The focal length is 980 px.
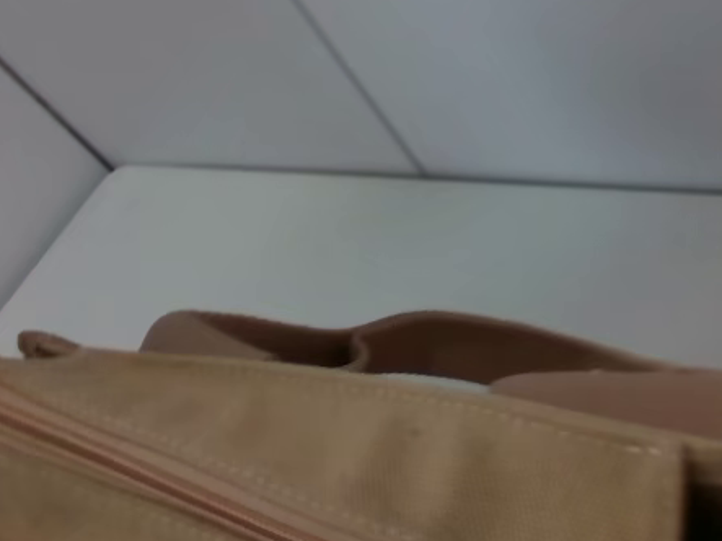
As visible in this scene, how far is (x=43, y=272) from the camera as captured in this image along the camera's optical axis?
33.64 inches

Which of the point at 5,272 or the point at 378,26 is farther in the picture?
the point at 5,272

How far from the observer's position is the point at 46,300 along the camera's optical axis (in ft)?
2.694

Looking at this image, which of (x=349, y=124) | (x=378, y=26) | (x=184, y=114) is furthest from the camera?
(x=184, y=114)

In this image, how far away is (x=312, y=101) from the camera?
63.2 centimetres

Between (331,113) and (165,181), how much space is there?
251 mm

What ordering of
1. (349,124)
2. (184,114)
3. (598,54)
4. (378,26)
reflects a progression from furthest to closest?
(184,114), (349,124), (378,26), (598,54)

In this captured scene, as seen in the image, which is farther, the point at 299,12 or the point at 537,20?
the point at 299,12

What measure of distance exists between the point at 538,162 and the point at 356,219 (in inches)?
5.67

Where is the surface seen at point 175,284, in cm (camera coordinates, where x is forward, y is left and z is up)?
(72.6, 13.6, -1.0)

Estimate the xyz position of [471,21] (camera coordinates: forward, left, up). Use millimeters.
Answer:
(480, -54, 122)

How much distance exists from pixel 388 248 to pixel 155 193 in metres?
0.296

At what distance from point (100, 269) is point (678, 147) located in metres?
0.490

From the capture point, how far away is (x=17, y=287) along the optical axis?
2.880 ft

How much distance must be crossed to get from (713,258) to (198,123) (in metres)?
0.415

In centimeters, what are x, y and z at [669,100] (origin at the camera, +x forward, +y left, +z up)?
(45.6, -14.2, 7.9)

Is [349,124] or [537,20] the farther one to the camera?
[349,124]

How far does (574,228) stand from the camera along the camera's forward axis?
21.10 inches

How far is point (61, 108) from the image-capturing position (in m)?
0.868

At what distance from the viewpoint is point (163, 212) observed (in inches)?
31.61

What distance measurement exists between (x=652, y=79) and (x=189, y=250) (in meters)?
0.401

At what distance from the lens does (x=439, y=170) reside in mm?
622

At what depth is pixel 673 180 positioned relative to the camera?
1.659ft
